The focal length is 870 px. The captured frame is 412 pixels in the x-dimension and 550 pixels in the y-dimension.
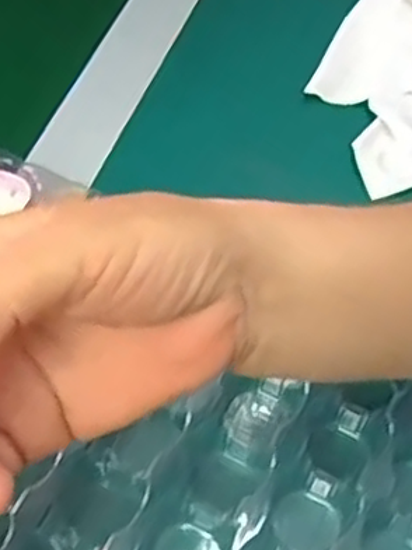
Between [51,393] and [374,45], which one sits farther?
[374,45]

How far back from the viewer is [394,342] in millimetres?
332

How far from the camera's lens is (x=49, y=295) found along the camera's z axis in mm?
239

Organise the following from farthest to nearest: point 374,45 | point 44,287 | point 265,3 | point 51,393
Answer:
1. point 265,3
2. point 374,45
3. point 51,393
4. point 44,287

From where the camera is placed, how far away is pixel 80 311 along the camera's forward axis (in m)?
0.256

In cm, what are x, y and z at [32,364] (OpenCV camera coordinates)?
(-5.5, 2.9, 28.4)

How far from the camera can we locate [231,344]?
0.291m

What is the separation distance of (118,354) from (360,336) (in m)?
0.096

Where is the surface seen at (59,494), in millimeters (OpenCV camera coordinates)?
(-60, 90, 363)

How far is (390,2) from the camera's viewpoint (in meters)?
0.544

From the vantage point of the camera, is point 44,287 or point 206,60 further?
point 206,60

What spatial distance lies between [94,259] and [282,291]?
0.079 meters

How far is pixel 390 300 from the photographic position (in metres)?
0.321

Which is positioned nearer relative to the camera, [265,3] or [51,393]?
[51,393]

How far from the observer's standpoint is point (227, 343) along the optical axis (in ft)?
0.952

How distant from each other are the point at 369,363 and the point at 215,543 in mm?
112

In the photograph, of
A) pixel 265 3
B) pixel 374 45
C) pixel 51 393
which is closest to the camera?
pixel 51 393

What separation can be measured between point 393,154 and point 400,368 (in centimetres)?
19.3

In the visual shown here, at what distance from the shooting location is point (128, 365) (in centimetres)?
28.4

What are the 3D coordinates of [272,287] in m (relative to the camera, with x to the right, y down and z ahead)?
(0.023, 0.004, 0.299)

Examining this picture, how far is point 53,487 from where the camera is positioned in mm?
361

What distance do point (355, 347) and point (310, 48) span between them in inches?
11.51

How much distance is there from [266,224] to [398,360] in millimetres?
81
